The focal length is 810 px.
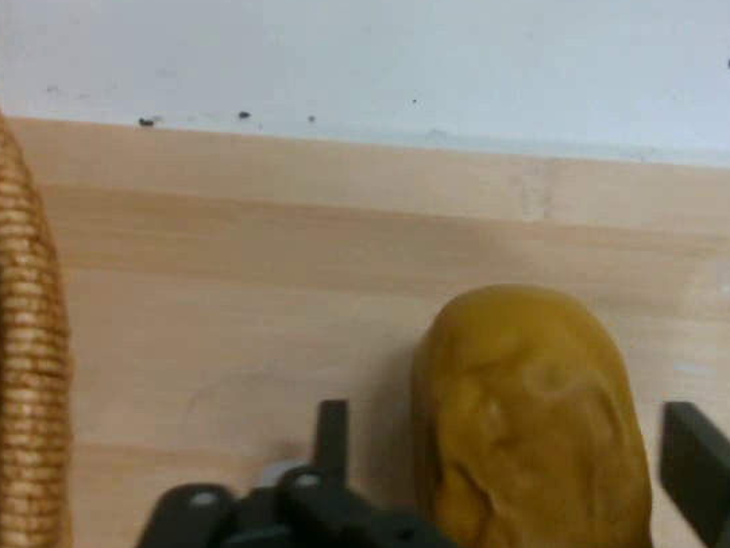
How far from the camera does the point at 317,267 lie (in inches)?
9.30

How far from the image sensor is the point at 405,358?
0.759 ft

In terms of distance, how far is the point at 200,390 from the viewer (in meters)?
0.23

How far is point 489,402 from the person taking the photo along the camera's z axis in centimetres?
17.0

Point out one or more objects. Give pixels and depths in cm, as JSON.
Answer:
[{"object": "potato", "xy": [528, 419], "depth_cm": 16.6}]

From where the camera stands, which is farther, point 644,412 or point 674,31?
point 674,31

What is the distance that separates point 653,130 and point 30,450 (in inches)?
7.53

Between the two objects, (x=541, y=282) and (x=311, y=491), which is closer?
(x=311, y=491)

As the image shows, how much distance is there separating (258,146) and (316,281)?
0.147 ft

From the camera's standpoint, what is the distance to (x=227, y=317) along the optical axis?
0.23m

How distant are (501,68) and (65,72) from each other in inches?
5.17

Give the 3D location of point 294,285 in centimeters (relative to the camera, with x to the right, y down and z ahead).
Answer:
(-2.0, 0.3, 23.5)

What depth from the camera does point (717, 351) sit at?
0.23 metres

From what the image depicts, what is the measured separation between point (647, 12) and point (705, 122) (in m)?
0.04

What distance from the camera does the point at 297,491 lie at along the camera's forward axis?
12.6 centimetres

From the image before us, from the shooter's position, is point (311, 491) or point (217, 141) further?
point (217, 141)

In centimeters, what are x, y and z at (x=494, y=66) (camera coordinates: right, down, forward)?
(3.9, -6.3, 24.9)

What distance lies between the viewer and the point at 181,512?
12.1cm
